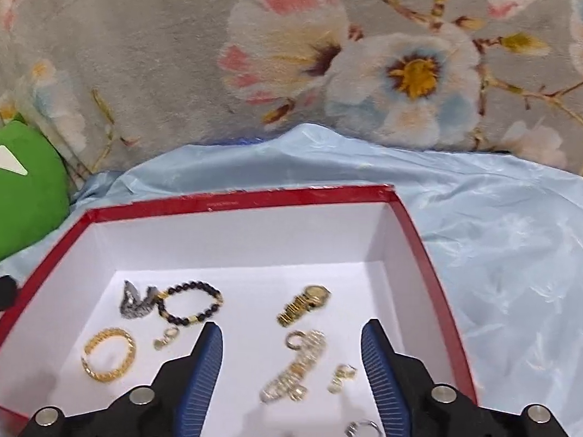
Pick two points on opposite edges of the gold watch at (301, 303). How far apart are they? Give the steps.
Physical size ≈ 5.3 cm
Opposite edges: (276, 318), (327, 289)
Size in pixels = √((327 − 276)² + (318 − 289)²) = 59 px
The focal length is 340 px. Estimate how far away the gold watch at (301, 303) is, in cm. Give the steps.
Distance from the camera = focal length × physical size ÷ size in pixels = 340 × 5.3 ÷ 59 = 30.5 cm
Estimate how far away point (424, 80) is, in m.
0.37
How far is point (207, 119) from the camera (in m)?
0.47
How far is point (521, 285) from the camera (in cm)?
28.3
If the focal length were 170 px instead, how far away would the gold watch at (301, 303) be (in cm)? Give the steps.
Distance from the camera = focal length × physical size ÷ size in pixels = 170 × 5.3 ÷ 59 = 15.3 cm
